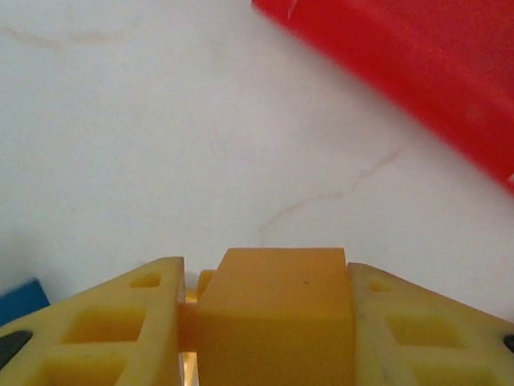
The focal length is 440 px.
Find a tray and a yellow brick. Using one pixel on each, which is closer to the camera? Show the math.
Tray: pixel (398, 38), depth ≈ 13.1 cm
Yellow brick: pixel (274, 308), depth ≈ 7.3 cm
Depths: 7.3 < 13.1
Answer: yellow brick
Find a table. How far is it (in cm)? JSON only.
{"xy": [108, 83], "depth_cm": 19.0}
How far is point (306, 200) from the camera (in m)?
0.177
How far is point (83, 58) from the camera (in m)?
0.192
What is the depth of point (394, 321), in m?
0.071
